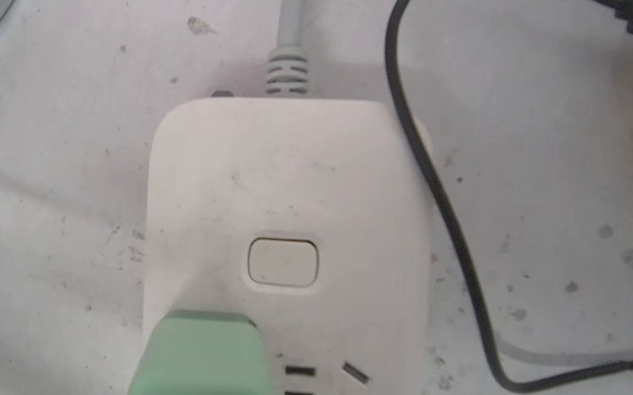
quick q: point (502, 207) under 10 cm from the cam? nope
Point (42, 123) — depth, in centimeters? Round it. 14
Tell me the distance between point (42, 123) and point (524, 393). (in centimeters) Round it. 18
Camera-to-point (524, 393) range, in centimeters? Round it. 16
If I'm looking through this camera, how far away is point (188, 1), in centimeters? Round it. 15
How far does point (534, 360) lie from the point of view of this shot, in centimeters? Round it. 16
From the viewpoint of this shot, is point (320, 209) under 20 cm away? yep
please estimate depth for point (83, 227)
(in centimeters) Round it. 14
